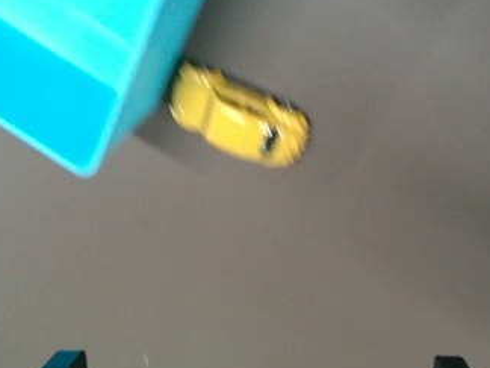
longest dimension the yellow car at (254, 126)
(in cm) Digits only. 11.2
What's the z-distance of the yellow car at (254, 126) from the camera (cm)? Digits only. 42.7
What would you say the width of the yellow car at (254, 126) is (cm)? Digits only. 5.1
